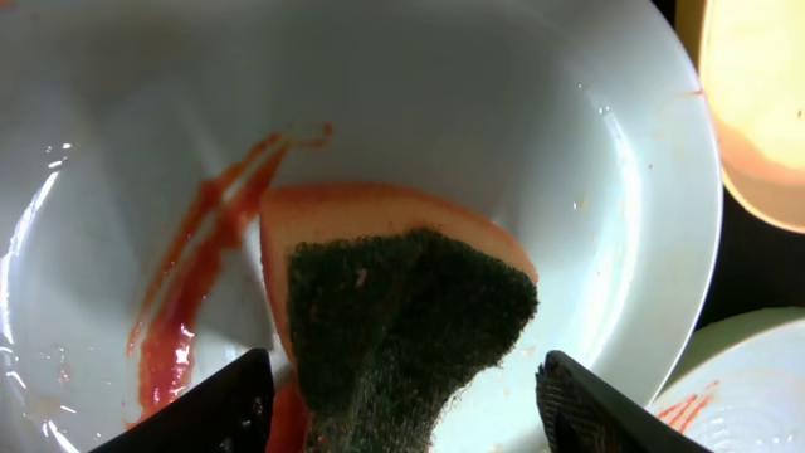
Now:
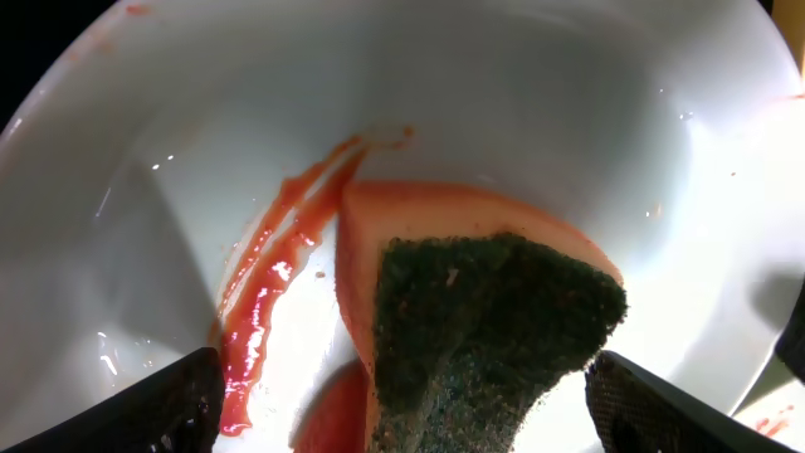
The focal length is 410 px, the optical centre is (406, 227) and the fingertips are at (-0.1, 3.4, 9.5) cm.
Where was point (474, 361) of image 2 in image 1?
[395, 355]
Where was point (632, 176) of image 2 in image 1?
[555, 171]
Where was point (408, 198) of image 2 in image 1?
[322, 200]
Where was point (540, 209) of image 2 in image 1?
[462, 205]
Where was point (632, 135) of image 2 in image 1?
[552, 130]
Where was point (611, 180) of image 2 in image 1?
[536, 175]
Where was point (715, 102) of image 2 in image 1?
[627, 98]
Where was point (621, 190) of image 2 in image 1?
[546, 184]
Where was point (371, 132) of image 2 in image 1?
[290, 130]
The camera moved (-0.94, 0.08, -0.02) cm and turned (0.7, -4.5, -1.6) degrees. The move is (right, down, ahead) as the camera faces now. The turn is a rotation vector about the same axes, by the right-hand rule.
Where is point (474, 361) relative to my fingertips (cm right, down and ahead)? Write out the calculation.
Same point in image 1: (395, 355)
Lens distortion: small
Corrected for the turn = (395, 355) rotated by (-0.7, 4.5, 1.6) degrees = (424, 361)
Shift in x = 424 - 474 = -50 px
Pixels from centre = 424 - 406 = 18 px
Depth = (focal length * move right - pixels from centre * move ahead) / shift = (410 * (-0.94) - 18 * (-0.02)) / (-50) = (-385.4 - (-0.36)) / (-50) = -385.04 / (-50) = 7.7 cm
Right of the camera = (x - centre x) * depth / focal length = (474 - 406) * 7.7 / 410 = 1.3 cm
Down from the camera = (y - centre y) * depth / focal length = (361 - 227) * 7.7 / 410 = 2.5 cm
Offset = (right, down, depth) - fingertips = (1.3, 2.5, 7.7) - (-0.1, 3.4, 9.5) = (1.4, -0.9, -1.8) cm
Is that point where the fingertips would close? maybe
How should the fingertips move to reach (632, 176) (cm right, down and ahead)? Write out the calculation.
Same point in image 1: (555, 171)
Lens distortion: small
Corrected for the turn = (555, 171) rotated by (-0.7, 4.5, 1.6) degrees = (594, 179)
Shift in x = 594 - 632 = -38 px
Pixels from centre = 594 - 406 = 188 px
Depth = (focal length * move right - pixels from centre * move ahead) / shift = (410 * (-0.94) - 188 * (-0.02)) / (-38) = (-385.4 - (-3.76)) / (-38) = -381.64 / (-38) = 10.0 cm
Right of the camera = (x - centre x) * depth / focal length = (632 - 406) * 10.0 / 410 = 5.5 cm
Down from the camera = (y - centre y) * depth / focal length = (176 - 227) * 10.0 / 410 = -1.2 cm
Offset = (right, down, depth) - fingertips = (5.5, -1.2, 10.0) - (-0.1, 3.4, 9.5) = (5.6, -4.6, 0.5) cm
Is that point where the fingertips would close? no
